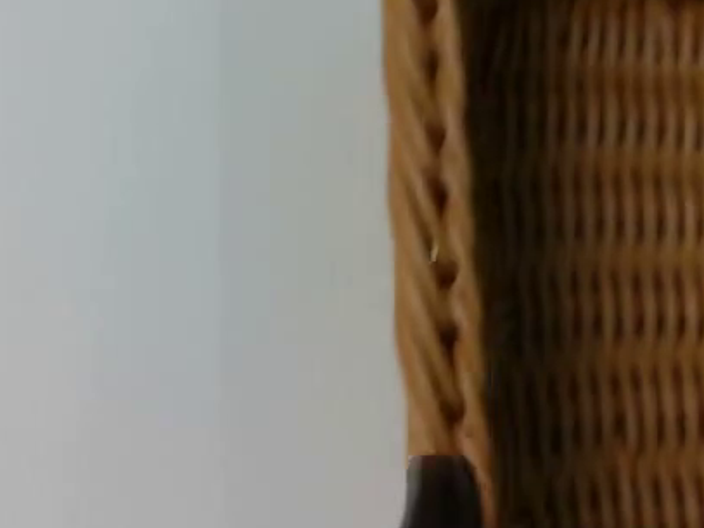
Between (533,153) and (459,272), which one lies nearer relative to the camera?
(459,272)

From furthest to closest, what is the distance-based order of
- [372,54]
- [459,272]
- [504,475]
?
[372,54] → [504,475] → [459,272]

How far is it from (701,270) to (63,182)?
16.5cm

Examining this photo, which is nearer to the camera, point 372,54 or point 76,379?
point 76,379

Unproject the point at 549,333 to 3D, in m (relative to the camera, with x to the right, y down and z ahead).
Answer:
(0.049, 0.017, 0.266)

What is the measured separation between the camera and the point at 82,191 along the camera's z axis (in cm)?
26.7

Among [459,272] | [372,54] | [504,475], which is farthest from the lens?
[372,54]

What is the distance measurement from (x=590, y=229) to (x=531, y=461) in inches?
2.45

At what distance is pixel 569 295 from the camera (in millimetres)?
270

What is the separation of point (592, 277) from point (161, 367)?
111mm

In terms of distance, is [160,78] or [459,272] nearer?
[459,272]

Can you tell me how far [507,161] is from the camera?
10.85 inches

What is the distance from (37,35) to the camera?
10.80 inches

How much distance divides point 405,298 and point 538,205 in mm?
77

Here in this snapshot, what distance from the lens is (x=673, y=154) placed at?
285mm

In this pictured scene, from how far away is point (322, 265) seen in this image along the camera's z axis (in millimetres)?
273

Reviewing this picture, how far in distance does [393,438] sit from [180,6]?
5.01 inches

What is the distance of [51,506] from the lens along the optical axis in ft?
0.811

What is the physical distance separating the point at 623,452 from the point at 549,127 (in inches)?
3.37

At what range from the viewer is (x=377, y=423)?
265mm

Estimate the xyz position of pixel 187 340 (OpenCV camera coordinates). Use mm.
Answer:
(-40, 19, 262)

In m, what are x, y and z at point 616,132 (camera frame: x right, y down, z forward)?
(0.071, -0.035, 0.284)

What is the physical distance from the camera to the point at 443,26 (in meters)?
0.220
